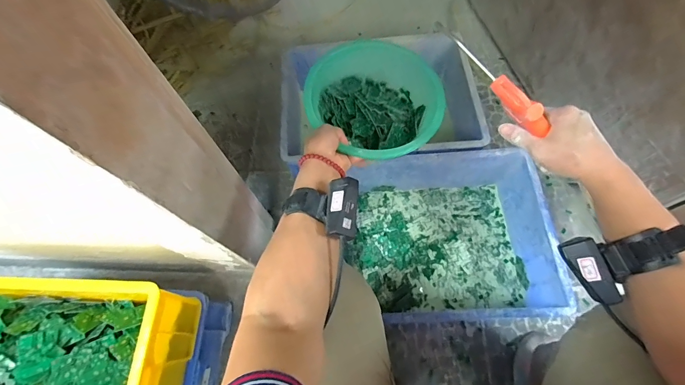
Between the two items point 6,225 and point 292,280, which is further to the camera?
point 6,225

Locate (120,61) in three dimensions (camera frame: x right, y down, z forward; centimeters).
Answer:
(-19.9, -11.8, 29.9)

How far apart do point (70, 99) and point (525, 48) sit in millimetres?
1033

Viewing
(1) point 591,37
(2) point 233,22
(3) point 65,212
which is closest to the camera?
(1) point 591,37

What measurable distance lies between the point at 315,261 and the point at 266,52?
3.175 feet

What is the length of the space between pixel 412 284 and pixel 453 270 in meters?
0.103

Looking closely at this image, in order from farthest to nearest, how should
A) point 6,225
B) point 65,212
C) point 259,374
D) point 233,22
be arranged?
point 233,22
point 65,212
point 6,225
point 259,374

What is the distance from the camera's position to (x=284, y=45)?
1149mm

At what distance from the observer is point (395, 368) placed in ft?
2.421

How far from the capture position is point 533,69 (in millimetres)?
911

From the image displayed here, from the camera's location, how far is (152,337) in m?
0.491

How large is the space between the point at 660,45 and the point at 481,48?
1.630 feet

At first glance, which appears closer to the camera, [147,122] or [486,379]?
[147,122]

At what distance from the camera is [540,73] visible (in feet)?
2.919

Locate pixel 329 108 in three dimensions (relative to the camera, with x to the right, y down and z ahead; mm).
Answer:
(-23, -147, 590)

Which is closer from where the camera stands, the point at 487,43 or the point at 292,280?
the point at 292,280

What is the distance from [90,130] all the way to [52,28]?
2.84 inches

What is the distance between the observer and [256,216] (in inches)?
27.11

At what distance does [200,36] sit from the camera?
117.6cm

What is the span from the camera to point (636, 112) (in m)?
0.664

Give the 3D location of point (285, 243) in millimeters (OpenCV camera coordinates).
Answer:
(-62, 56, 367)

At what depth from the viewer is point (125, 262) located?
2.668ft

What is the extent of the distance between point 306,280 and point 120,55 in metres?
0.275
